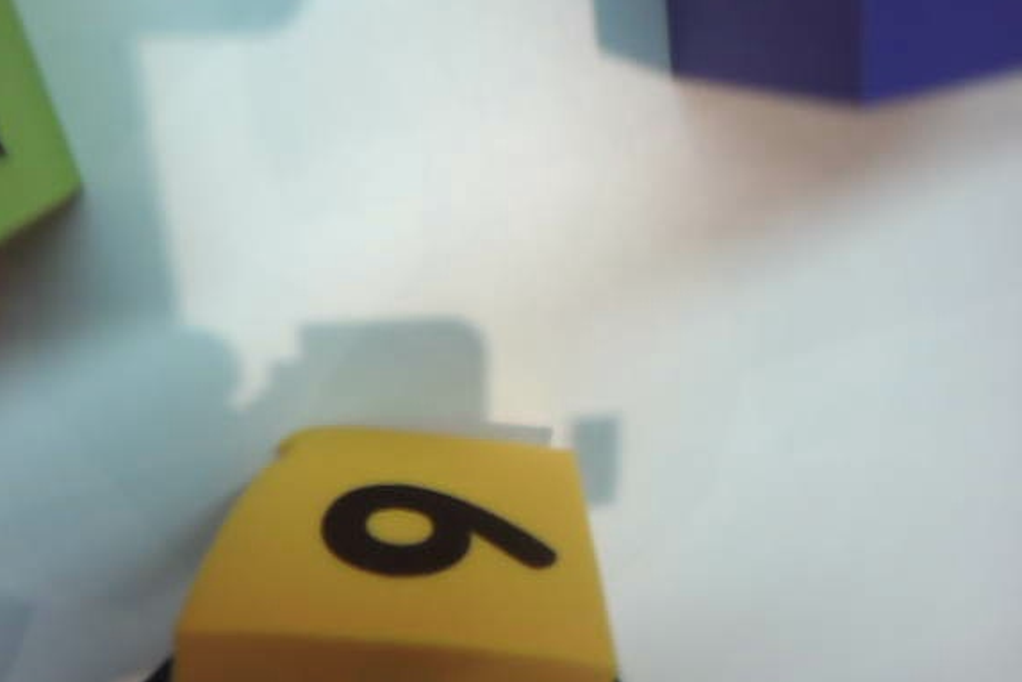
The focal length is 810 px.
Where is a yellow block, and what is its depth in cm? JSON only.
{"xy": [393, 604], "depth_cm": 9.0}
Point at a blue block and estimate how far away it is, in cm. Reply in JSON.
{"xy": [865, 13], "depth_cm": 7.4}
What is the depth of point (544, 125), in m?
0.12
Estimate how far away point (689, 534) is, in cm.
15.8
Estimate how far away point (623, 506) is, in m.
0.15
